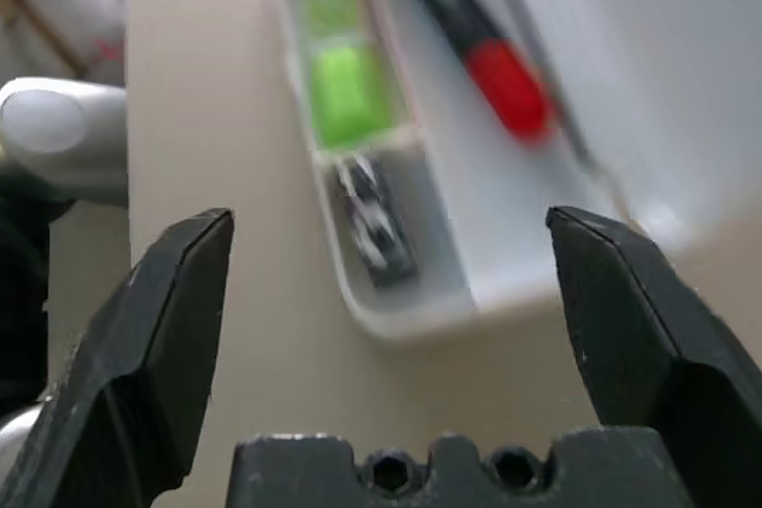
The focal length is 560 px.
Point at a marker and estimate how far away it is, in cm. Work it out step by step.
Location: (494, 67)
Endpoints: (439, 27), (477, 1)
Span in pixels = √((477 - 439)² + (27 - 1)²) = 46 px
Real span ≈ 1.5 cm
Distance from the camera = focal length · real span / span in pixels = 560 · 1.5 / 46 = 18.3 cm
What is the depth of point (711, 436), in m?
0.073
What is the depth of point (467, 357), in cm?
15.8
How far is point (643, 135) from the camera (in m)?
0.165
